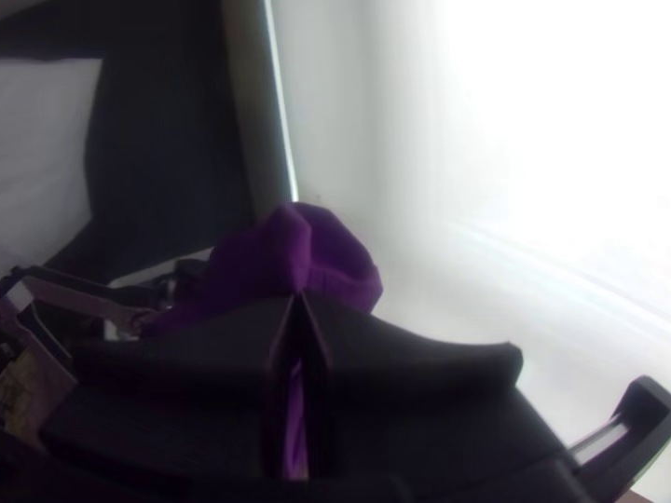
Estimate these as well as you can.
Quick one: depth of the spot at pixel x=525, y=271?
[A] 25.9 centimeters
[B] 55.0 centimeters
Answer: [B] 55.0 centimeters
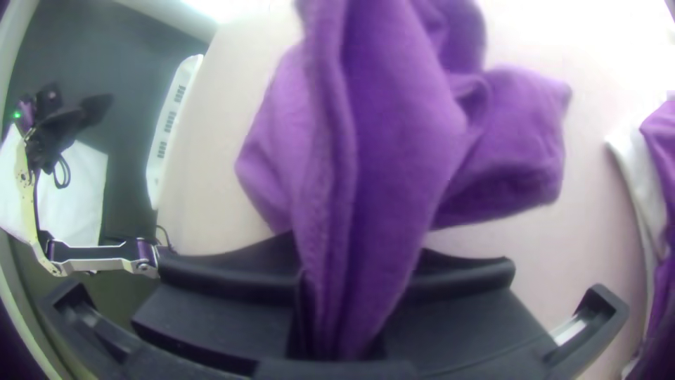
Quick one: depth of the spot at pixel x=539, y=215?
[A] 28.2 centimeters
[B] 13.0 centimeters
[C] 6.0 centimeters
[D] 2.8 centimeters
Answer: [B] 13.0 centimeters
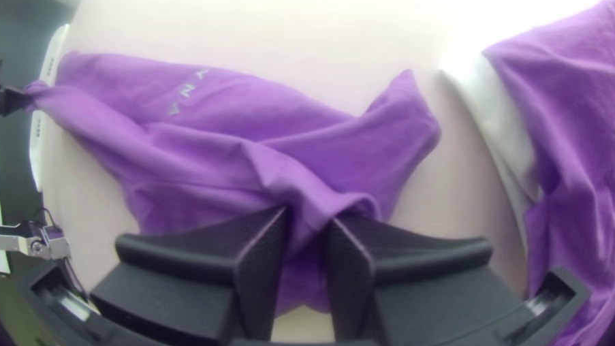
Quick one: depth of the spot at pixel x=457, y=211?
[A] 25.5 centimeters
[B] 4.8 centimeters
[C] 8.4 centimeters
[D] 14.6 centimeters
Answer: [D] 14.6 centimeters
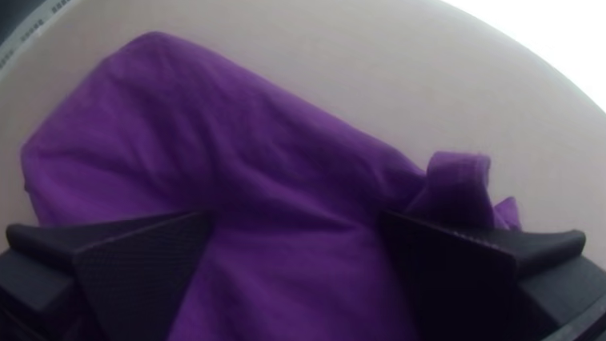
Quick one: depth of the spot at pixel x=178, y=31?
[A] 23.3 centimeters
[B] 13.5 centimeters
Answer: [A] 23.3 centimeters
